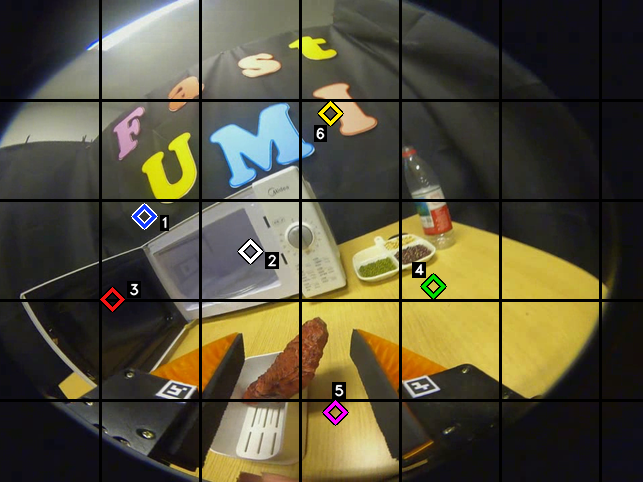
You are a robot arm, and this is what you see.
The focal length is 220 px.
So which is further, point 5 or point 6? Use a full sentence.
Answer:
Comparing point 5 with point 6, the object at greater depth is point 6.
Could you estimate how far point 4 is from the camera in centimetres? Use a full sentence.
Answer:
The range from the camera to point 4 is 28.0 cm.
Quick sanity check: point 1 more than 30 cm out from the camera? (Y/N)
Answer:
Y
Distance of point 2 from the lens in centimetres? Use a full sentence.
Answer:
In camera coordinates, point 2 has a depth of 36.1 cm.
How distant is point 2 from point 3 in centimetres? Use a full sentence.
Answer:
The 3D distance between point 3 and point 2 comes to 27.7 cm.
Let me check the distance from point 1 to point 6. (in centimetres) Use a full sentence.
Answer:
The actual distance between point 1 and point 6 is close to 92.0 cm.
